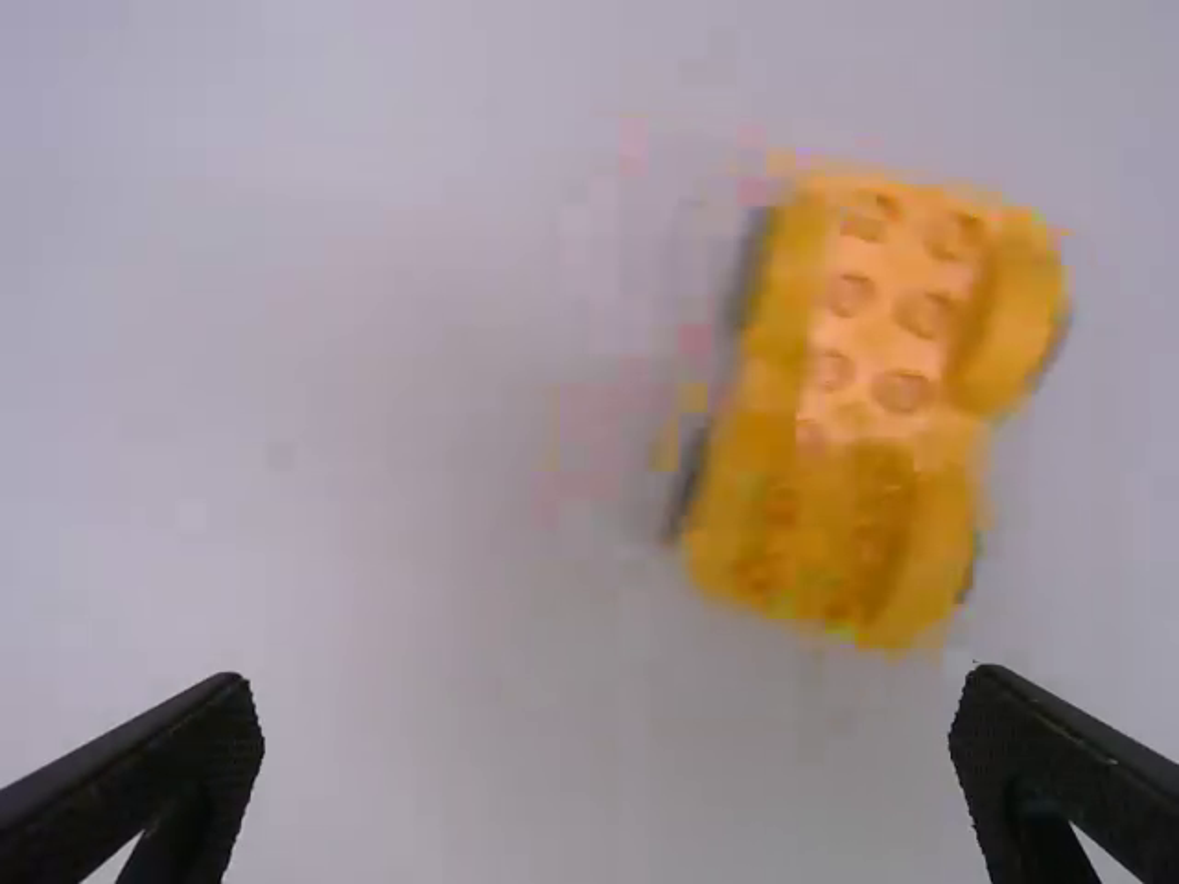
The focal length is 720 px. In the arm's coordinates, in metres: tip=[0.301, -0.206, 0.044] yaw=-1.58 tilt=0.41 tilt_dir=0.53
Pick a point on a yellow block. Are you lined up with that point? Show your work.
Yellow block: at (868, 396)
Going straight down, the gripper lands at: (675, 565)
Gap right in the picture ~ 0.038 m
Gap up in the picture ~ 0.040 m
Picture right, in the arm's axes = (cos(yaw), sin(yaw)) = (cos(-1.58), sin(-1.58)) = (-0.009, -1.000)
Picture up, in the arm's axes = (-sin(yaw), cos(yaw)) = (1.000, -0.009)
Move = gap right * picture right + gap up * picture up = 0.038 * (-0.009, -1.000) + 0.040 * (1.000, -0.009) = (0.040, -0.038) m
New position = tip + move = (0.301, -0.206) + (0.040, -0.038) = (0.341, -0.244) m
Length of the move = sqrt(0.040**2 + (-0.038)**2) = 0.055 m
Lined up (within 0.02 m)? 0.055 >= 0.02, so no
